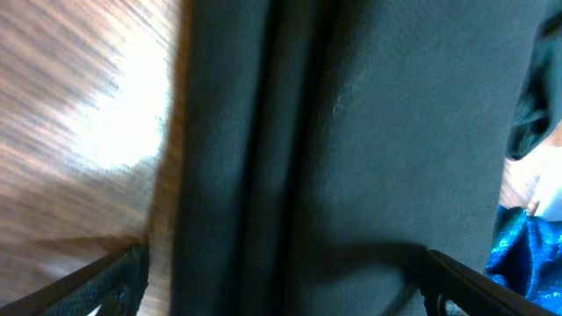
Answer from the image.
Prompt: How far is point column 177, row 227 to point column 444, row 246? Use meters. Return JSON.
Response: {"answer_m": 0.09}

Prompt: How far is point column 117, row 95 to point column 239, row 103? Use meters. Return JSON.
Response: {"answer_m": 0.04}

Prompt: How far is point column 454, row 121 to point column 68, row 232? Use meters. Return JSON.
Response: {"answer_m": 0.12}

